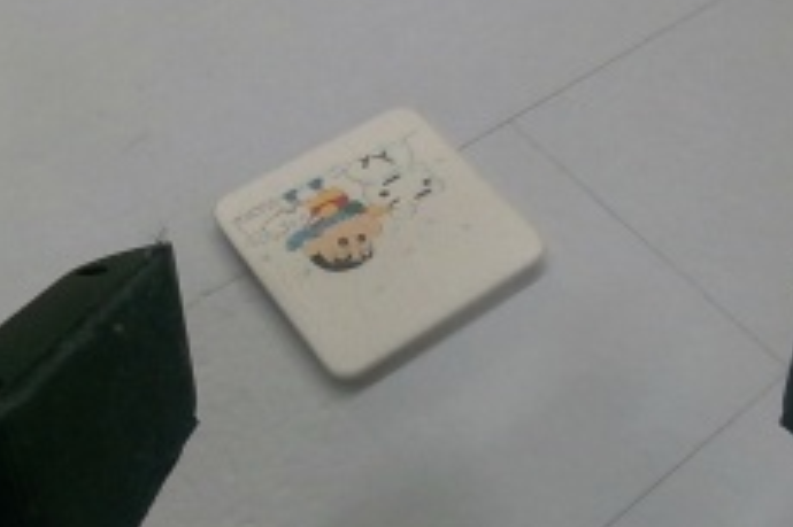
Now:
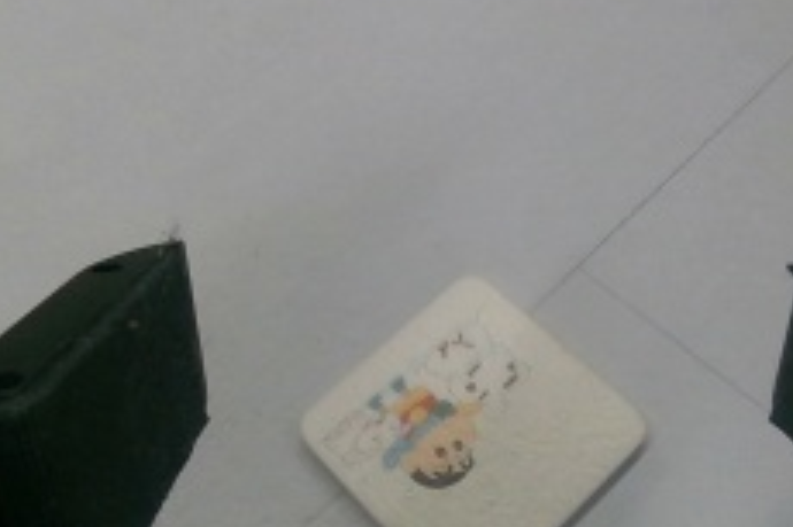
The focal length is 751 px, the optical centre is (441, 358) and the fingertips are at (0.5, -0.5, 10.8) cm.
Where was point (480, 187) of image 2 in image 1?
[431, 45]
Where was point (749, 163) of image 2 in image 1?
[687, 60]
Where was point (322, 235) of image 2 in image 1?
[273, 64]
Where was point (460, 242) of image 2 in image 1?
[402, 85]
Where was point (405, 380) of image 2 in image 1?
[322, 181]
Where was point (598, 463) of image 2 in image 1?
[492, 269]
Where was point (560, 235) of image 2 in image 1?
[497, 92]
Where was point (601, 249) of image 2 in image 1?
[533, 110]
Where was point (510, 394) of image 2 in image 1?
[420, 204]
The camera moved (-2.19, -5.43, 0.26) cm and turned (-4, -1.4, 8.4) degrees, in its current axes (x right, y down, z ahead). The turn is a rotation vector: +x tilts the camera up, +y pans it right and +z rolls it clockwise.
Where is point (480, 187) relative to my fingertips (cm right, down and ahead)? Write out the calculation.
Same point in image 1: (431, 45)
Lens distortion: small
Corrected for the turn = (431, 45) rotated by (4, 1.4, -8.4) degrees = (398, -14)
Shift in y = -14 - 187 = -201 px
Pixels from centre = -14 - 358 = -372 px
Depth = (focal length · move down - pixels from centre · move ahead) / shift = (751 · (-5.43) - (-372) · 0.26) / (-201) = (-4077.93 - (-96.72)) / (-201) = -3981.21 / (-201) = 19.8 cm
Right of the camera = (x - centre x) · depth / focal length = (480 - 441) · 19.8 / 751 = 1.0 cm
Down from the camera = (y - centre y) · depth / focal length = (187 - 358) · 19.8 / 751 = -4.5 cm
Offset = (right, down, depth) - fingertips = (1.0, -4.5, 19.8) - (0.5, -0.5, 10.8) = (0.5, -4.0, 9.0) cm
Between the fingers? no
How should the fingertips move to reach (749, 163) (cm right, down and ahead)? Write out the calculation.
Same point in image 1: (687, 60)
Lens distortion: small
Corrected for the turn = (687, 60) rotated by (4, 1.4, -8.4) degrees = (664, -41)
Shift in y = -41 - 163 = -204 px
Pixels from centre = -41 - 358 = -399 px
Depth = (focal length · move down - pixels from centre · move ahead) / shift = (751 · (-5.43) - (-399) · 0.26) / (-204) = (-4077.93 - (-103.74)) / (-204) = -3974.19 / (-204) = 19.5 cm
Right of the camera = (x - centre x) · depth / focal length = (749 - 441) · 19.5 / 751 = 8.0 cm
Down from the camera = (y - centre y) · depth / focal length = (163 - 358) · 19.5 / 751 = -5.1 cm
Offset = (right, down, depth) - fingertips = (8.0, -5.1, 19.5) - (0.5, -0.5, 10.8) = (7.5, -4.6, 8.7) cm
Between the fingers? no
